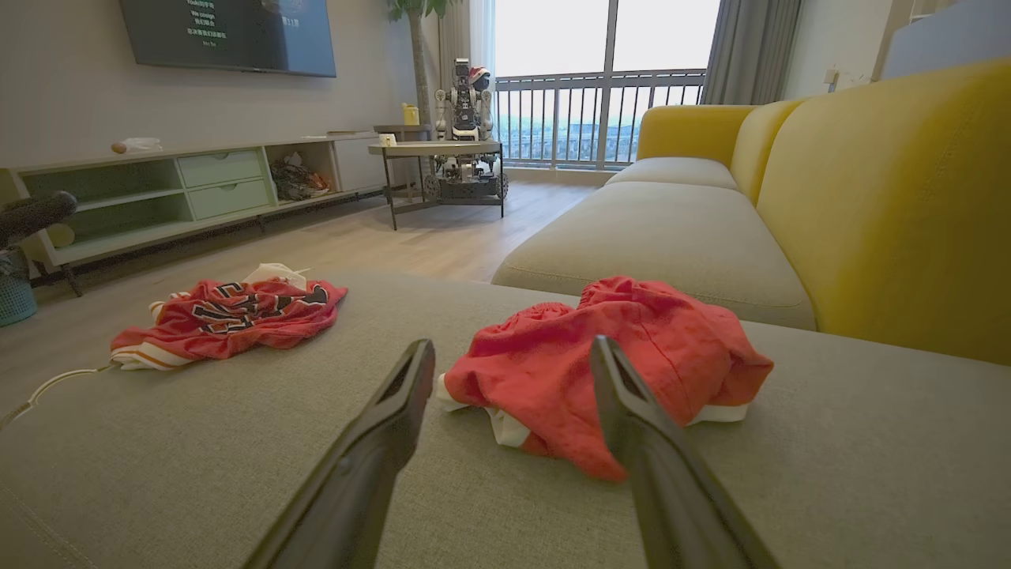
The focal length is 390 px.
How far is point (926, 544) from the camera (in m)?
0.20
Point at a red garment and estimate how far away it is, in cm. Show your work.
Location: (219, 318)
Endpoints: (223, 284), (235, 353)
Size in the image = sqrt((235 - 223)^2 + (353 - 284)^2) = 70 px
Actual size ≈ 7.4 cm
Depth = focal length * actual size / size in the image = 390 * 7.4 / 70 = 41.2 cm
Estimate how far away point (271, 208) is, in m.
2.18
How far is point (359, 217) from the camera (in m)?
2.63
